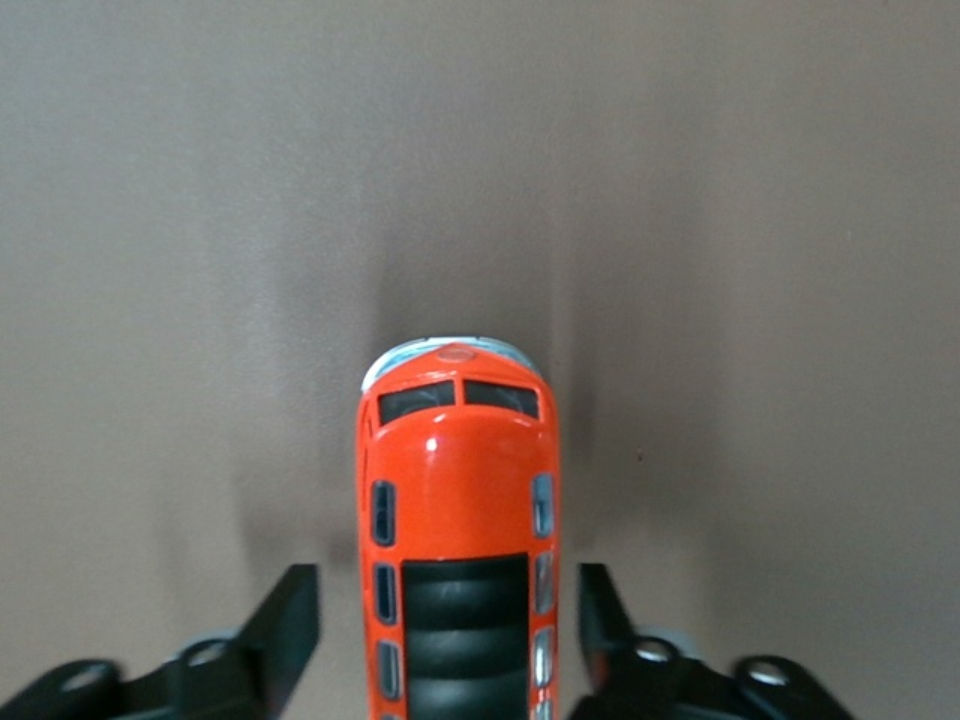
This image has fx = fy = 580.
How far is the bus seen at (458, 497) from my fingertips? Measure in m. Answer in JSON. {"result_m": 0.055}
